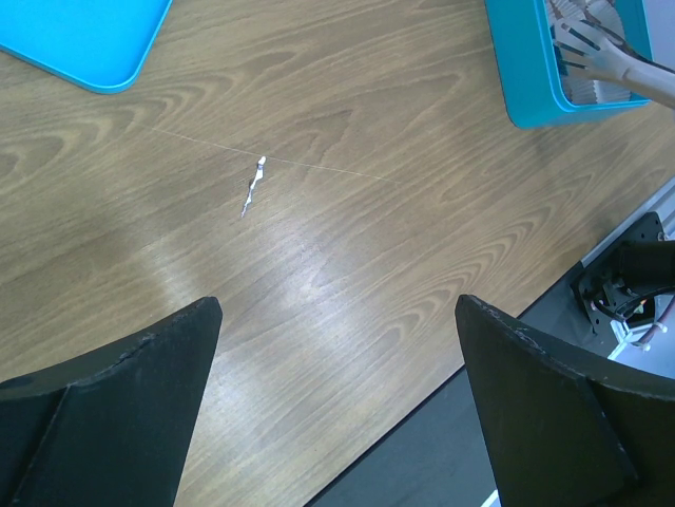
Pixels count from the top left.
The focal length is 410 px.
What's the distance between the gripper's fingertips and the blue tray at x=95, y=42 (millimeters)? 240 mm
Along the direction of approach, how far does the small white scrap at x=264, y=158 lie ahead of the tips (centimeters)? 17 cm
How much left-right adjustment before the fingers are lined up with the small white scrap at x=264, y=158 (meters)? Left: 0.05 m
